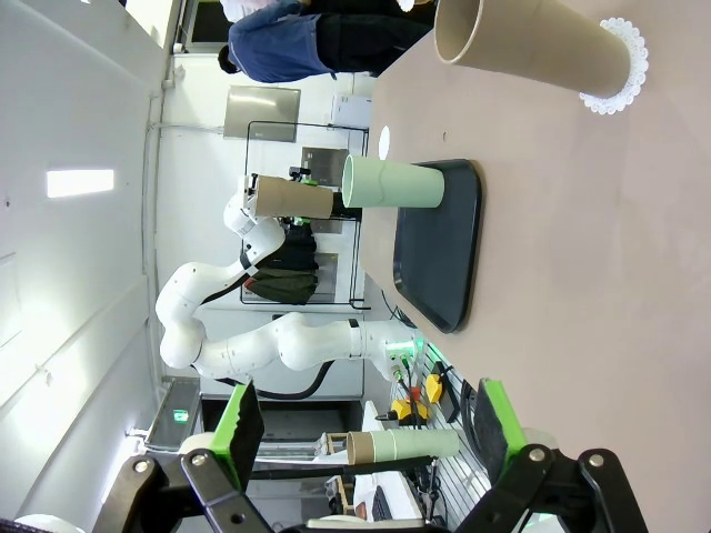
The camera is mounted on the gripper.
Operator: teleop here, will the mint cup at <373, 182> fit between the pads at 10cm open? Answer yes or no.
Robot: Yes.
